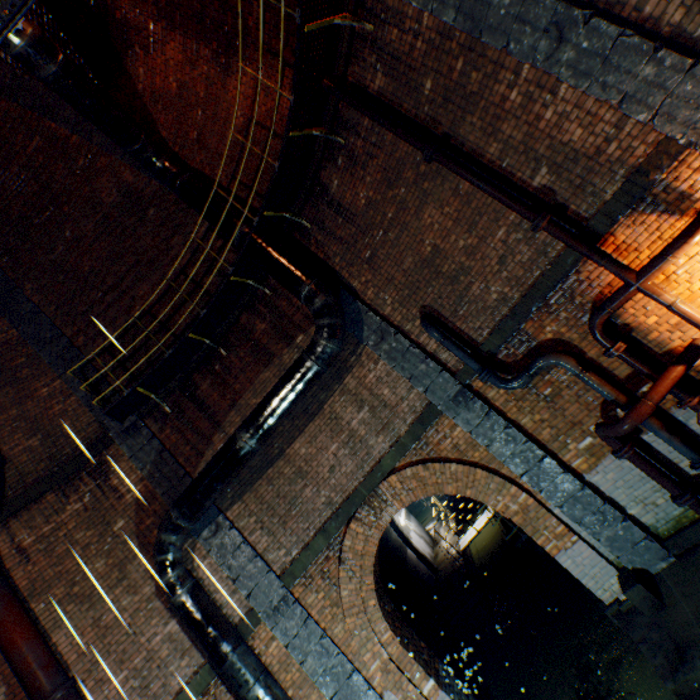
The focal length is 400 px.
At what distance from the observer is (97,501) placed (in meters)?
8.56

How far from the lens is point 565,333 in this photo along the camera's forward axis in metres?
6.85

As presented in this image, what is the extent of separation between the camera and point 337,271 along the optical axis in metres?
8.71

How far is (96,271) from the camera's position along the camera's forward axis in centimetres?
984

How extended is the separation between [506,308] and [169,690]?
9.03 m

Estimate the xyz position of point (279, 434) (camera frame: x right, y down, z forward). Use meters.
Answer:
(-1.63, 1.91, 9.23)

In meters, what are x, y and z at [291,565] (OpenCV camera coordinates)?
(-1.21, 4.41, 8.42)

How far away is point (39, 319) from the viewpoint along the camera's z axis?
9333mm

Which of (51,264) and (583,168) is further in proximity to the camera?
(51,264)

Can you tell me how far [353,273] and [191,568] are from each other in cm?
695

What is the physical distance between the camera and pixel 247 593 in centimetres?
809

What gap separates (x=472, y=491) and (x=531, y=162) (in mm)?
6014

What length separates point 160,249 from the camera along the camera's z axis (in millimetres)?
9930

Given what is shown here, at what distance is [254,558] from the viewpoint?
8.34 meters

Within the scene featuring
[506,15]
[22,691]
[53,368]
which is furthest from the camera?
[53,368]

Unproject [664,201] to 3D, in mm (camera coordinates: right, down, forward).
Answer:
(3944, -1884, 5187)

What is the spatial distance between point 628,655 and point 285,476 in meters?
6.71

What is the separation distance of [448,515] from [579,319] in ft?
53.1

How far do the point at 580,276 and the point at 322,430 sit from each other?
228 inches

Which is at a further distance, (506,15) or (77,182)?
(77,182)

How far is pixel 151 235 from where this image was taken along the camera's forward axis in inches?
388

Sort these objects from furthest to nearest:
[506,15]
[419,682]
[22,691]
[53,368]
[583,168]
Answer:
[53,368] > [419,682] > [22,691] > [583,168] > [506,15]

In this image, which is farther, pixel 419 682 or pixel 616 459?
pixel 419 682
